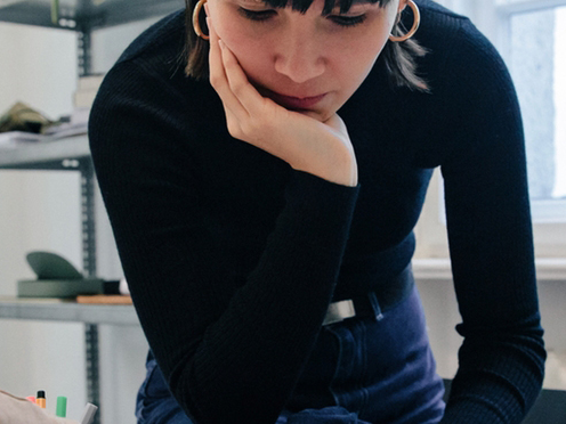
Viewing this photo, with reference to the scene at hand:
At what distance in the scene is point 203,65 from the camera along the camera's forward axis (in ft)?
3.97

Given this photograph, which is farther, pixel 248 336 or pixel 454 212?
pixel 454 212

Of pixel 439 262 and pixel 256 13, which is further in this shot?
pixel 439 262

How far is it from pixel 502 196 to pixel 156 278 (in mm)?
411

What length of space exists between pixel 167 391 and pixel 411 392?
0.29m

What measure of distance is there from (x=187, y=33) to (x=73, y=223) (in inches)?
78.6

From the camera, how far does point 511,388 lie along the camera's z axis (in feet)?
3.96

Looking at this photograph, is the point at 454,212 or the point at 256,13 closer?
the point at 256,13

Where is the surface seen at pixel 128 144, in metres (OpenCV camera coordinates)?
(-0.17, -0.07, 1.20)

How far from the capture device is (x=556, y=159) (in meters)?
2.42

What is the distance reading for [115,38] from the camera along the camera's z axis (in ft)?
9.80

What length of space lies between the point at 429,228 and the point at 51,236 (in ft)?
4.09

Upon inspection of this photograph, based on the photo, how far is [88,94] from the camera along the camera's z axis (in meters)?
2.44

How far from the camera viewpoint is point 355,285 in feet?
4.14

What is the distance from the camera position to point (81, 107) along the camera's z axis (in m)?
2.44

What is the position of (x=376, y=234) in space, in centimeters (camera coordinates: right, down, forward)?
(11, 3, 126)

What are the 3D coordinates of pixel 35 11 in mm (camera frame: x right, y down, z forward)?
(-633, -512, 2839)

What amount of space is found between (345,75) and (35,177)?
2.26 meters

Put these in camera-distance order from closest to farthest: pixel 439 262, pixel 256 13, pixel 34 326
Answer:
pixel 256 13, pixel 439 262, pixel 34 326

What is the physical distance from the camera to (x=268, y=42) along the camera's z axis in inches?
42.2

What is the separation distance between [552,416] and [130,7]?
1.70 m

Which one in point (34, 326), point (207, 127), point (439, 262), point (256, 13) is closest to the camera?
point (256, 13)

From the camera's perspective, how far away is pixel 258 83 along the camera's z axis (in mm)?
1156
